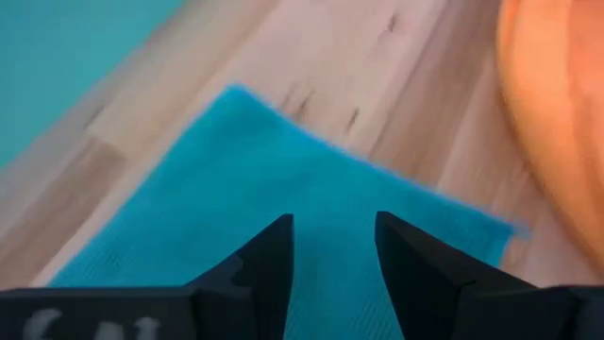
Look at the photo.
fingertips to the teal towel seen at (246, 170) along approach axis (millimeters): 39
alignment offset from the tool axis to the teal towel seen at (246, 170) (millimeters; count right and up as positive): (-38, +8)
